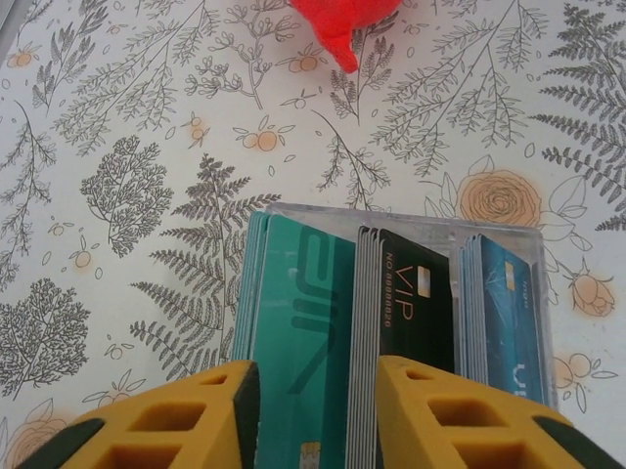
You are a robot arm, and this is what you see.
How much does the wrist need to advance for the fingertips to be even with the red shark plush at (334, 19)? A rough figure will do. It's 16 cm.
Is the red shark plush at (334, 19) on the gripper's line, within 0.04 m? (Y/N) N
